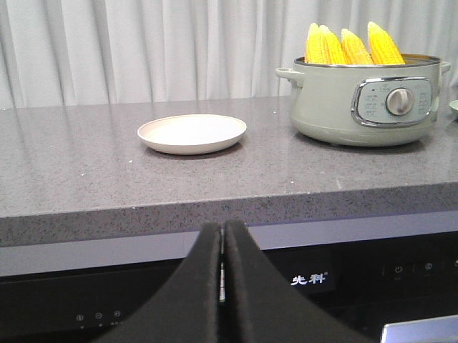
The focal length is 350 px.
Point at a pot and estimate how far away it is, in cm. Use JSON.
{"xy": [346, 105], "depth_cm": 54.9}
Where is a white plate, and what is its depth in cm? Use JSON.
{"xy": [189, 133], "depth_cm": 68.6}
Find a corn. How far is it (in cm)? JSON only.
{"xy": [383, 49], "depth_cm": 66.5}
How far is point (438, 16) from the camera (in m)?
1.029
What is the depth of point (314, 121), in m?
0.591
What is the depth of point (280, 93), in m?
1.064
